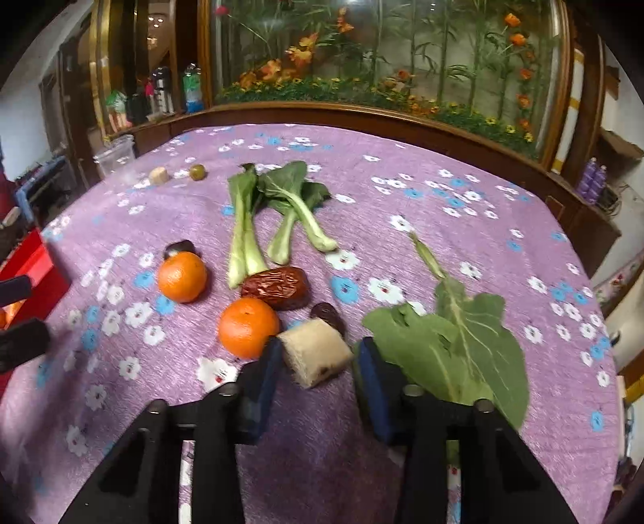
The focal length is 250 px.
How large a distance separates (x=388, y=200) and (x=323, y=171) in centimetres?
10.2

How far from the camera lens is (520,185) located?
817mm

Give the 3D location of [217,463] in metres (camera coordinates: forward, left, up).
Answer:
(0.046, 0.026, -0.047)

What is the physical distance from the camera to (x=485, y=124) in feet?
2.51

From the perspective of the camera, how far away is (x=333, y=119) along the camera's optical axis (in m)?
0.95

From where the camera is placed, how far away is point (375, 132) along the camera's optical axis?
937mm

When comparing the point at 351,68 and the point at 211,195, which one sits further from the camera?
the point at 351,68

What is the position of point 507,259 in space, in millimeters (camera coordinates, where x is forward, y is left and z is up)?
(204, -199, 20)

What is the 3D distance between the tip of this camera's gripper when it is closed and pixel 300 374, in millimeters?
21

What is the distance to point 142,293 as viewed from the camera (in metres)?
0.16

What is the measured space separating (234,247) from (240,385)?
0.404 feet

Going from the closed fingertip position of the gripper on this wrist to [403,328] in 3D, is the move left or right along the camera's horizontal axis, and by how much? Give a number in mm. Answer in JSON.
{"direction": "right", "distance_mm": 50}

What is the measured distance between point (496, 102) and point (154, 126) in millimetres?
1849

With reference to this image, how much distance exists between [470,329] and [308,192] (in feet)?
0.65

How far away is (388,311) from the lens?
0.15m

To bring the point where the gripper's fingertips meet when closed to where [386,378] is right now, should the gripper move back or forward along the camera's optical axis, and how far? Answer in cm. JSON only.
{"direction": "back", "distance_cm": 4.3}

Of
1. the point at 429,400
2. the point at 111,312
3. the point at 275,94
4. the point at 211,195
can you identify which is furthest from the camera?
the point at 275,94

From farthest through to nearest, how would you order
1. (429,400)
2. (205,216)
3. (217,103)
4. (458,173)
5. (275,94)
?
(217,103)
(275,94)
(458,173)
(205,216)
(429,400)

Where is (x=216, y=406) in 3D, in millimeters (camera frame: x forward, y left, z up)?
(67, 33, -42)

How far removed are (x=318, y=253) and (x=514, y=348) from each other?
6.76 inches

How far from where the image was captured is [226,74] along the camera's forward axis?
0.97 metres

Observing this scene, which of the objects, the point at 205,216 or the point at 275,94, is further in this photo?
the point at 275,94

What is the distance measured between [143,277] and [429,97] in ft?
3.98

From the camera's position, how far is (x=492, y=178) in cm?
35.4

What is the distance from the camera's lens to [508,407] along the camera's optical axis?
4.14 inches

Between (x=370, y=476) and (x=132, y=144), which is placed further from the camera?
(x=132, y=144)

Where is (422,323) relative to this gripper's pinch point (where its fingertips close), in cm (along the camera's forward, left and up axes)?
(1.1, -6.2, 0.9)
